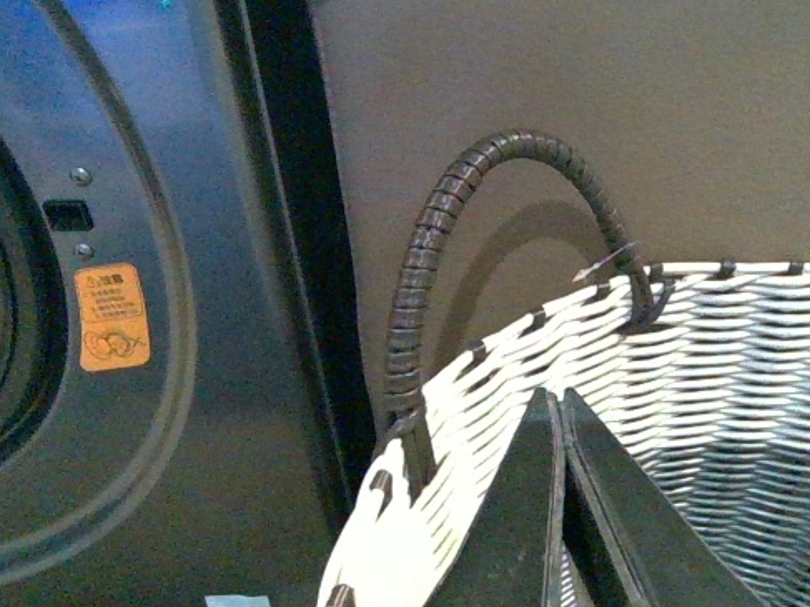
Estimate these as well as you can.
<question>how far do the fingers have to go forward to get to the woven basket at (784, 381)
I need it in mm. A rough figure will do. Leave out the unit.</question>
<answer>185</answer>
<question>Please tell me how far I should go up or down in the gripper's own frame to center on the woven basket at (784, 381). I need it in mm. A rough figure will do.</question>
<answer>155 down</answer>
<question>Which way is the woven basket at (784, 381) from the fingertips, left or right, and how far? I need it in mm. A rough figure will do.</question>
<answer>145 right</answer>
